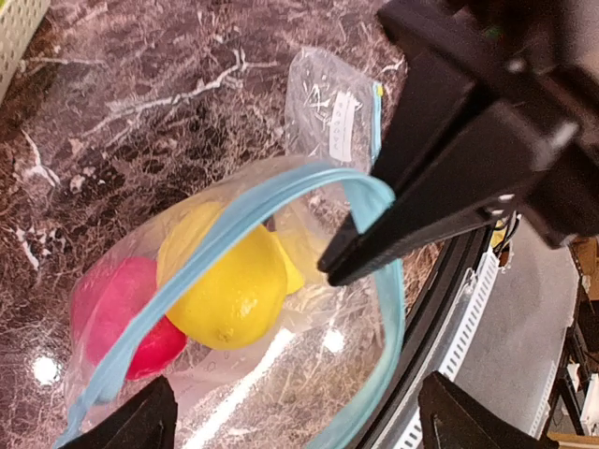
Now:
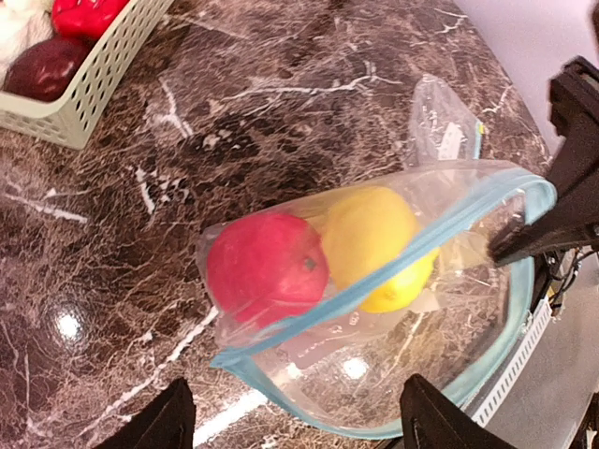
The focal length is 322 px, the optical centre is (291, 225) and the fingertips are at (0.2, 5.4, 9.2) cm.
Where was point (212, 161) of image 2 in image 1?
[82, 203]
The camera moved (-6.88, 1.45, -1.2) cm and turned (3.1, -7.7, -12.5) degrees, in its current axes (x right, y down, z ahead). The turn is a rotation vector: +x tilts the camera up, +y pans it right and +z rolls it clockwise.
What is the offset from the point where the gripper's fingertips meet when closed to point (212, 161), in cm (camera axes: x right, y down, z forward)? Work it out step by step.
In image 1: (82, 203)
Lens distortion: too large to triangulate
Estimated depth ≈ 26.1 cm
Right of the camera ≈ -6.6 cm
Down from the camera ≈ -5.4 cm
From the fingertips = (right, down, depth) - fingertips = (-6.6, -5.4, 26.1) - (0.2, 5.4, 9.2) = (-6.8, -10.8, 16.9) cm
Between the fingers? no
